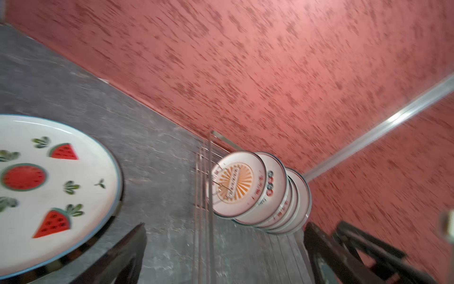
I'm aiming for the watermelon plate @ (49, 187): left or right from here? left
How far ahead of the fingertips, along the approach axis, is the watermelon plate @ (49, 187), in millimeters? 115
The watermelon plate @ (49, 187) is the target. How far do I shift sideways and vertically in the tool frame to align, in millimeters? 246 to the left and 67 down
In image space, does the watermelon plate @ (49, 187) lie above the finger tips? yes
